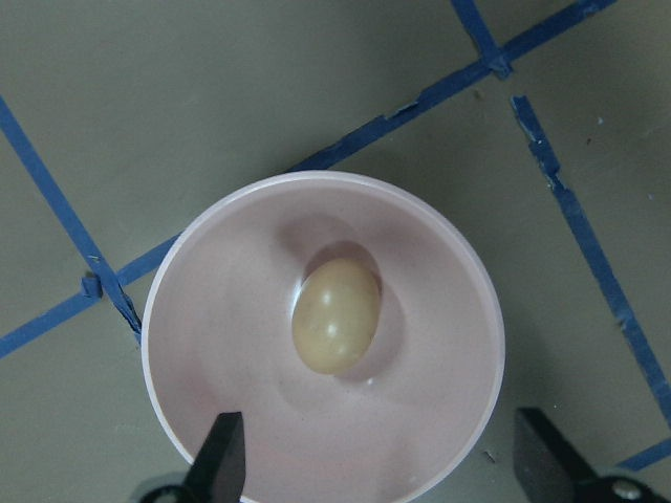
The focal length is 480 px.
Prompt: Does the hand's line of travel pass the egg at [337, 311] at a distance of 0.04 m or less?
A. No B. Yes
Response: B

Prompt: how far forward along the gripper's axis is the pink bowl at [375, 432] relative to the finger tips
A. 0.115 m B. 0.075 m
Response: B

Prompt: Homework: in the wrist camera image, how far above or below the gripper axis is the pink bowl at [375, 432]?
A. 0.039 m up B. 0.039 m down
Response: B

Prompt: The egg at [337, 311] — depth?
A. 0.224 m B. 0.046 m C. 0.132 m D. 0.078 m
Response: A

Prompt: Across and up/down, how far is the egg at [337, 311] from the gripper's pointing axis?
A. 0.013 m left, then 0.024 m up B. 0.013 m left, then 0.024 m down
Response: A

